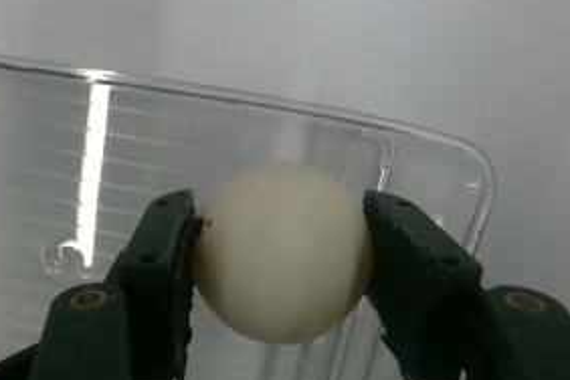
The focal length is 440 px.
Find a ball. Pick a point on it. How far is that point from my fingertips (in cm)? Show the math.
Where the fingertips would meet: at (278, 227), depth ≈ 11.4 cm
Ball: at (281, 253), depth ≈ 7.5 cm
Ahead = object depth - fingertip depth = 7.5 - 11.4 = -3.9 cm
Right of the fingertips ≈ -0.3 cm
Down from the fingertips ≈ 0.2 cm
Distance = sqrt(ahead^2 + right^2 + down^2) = sqrt((-3.9)^2 + (-0.3)^2 + 0.2^2) = 3.9 cm
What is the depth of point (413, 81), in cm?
16.9
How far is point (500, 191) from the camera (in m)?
0.177
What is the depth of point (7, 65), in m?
0.176
